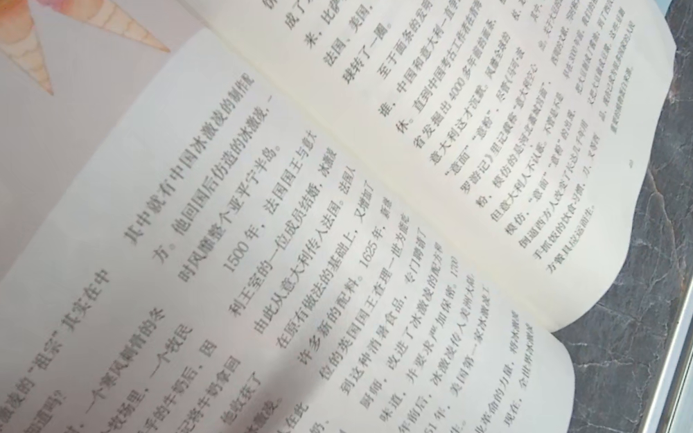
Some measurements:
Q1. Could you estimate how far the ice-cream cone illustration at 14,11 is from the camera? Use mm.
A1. 111 mm or so.

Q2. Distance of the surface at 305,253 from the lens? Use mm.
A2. Looks like 141 mm.

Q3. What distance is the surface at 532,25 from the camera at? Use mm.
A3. 199 mm from the camera.

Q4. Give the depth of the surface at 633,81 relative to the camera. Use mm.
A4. It's roughly 237 mm from the lens.

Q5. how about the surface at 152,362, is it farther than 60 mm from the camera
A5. Yes.

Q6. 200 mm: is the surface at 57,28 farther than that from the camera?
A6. No.

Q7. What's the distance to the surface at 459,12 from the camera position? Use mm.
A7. It's roughly 180 mm from the lens.

